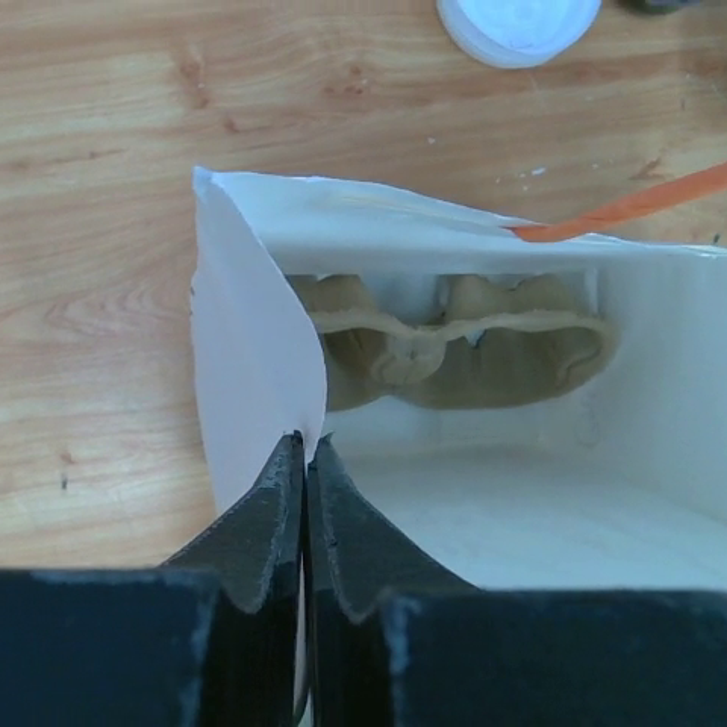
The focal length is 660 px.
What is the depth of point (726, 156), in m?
0.417
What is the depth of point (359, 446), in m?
0.386
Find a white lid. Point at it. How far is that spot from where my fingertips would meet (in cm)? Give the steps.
Where the fingertips would meet: pixel (305, 446), depth ≈ 14.9 cm
White lid: pixel (511, 31), depth ≈ 36.1 cm
Forward = object depth − fingertip depth = 36.1 − 14.9 = 21.2 cm
Right of the fingertips ≈ 11.2 cm
Down from the fingertips ≈ -20.6 cm
Straight-line distance = √(forward² + right² + down²) = √(21.2² + 11.2² + (-20.6)²) = 31.6 cm
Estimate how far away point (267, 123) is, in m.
0.367
